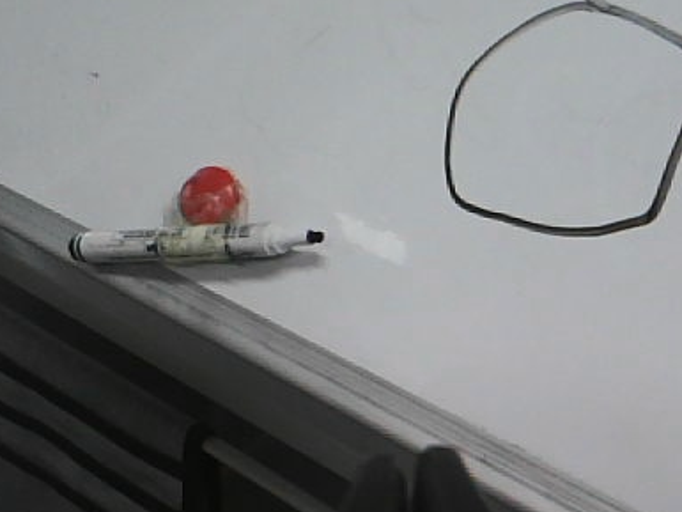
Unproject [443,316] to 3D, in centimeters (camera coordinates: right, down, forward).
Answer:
(4.1, 2.4, 34.0)

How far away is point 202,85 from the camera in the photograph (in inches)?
16.80

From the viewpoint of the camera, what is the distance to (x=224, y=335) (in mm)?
385

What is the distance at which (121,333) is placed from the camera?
0.467 meters

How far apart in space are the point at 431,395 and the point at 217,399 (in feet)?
0.494

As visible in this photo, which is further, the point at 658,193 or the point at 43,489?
the point at 43,489

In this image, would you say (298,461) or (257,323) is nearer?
(257,323)

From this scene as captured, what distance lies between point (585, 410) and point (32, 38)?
0.360m

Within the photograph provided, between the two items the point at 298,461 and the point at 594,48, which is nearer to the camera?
the point at 594,48

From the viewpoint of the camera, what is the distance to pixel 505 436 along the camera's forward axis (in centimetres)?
31.7

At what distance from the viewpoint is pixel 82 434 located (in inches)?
21.91

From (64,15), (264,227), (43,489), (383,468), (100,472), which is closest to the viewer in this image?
(383,468)

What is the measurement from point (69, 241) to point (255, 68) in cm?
12.1

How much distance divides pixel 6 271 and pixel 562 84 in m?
0.351

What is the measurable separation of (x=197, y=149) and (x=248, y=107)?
33 millimetres

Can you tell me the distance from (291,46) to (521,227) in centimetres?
14.6

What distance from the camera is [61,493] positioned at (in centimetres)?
59.6

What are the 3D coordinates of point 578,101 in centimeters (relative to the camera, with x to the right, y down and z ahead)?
(9.1, -5.9, 33.0)

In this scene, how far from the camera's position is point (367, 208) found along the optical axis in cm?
36.8

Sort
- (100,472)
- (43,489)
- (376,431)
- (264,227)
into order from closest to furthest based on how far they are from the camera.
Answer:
(376,431) < (264,227) < (100,472) < (43,489)

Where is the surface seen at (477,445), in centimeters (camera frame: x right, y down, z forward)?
(5.1, 7.1, 32.0)

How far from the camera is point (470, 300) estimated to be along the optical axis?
0.336 m

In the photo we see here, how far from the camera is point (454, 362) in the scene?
1.094ft
